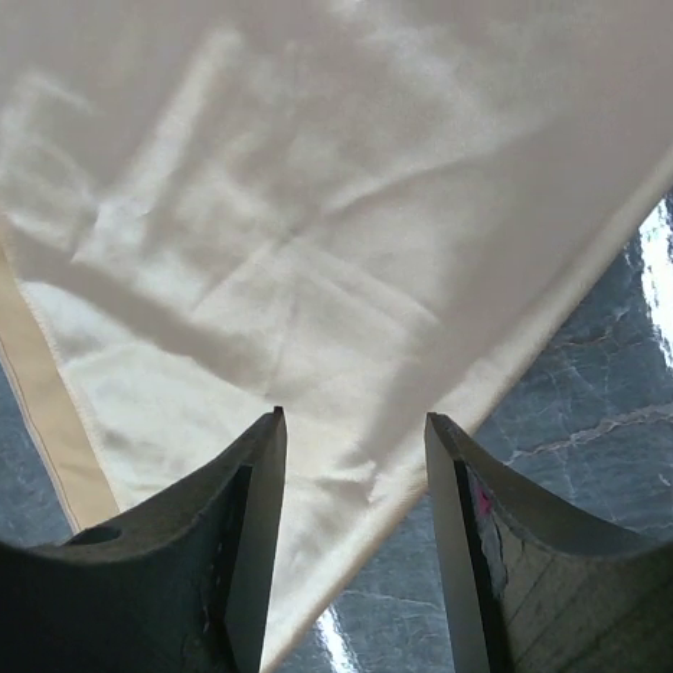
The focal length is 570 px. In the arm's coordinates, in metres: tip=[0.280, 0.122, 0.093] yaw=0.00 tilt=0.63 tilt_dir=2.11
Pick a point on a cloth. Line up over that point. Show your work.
Cloth: at (222, 209)
Going straight down, the gripper lands at: (428, 336)
Gap right in the image ≈ -0.087 m
Gap up in the image ≈ 0.046 m
Image right, in the arm's axes = (cos(yaw), sin(yaw)) = (cos(0.00), sin(0.00)) = (1.000, 0.000)
Image up, in the arm's axes = (-sin(yaw), cos(yaw)) = (0.000, 1.000)
Move = gap right * image right + gap up * image up = -0.087 * (1.000, 0.000) + 0.046 * (0.000, 1.000) = (-0.087, 0.046) m
Target = tip + move = (0.280, 0.122) + (-0.087, 0.046) = (0.193, 0.168) m
Length of the move = sqrt((-0.087)^2 + 0.046^2) = 0.098 m
Lined up already (within 0.02 m)? 0.098 >= 0.02, so no
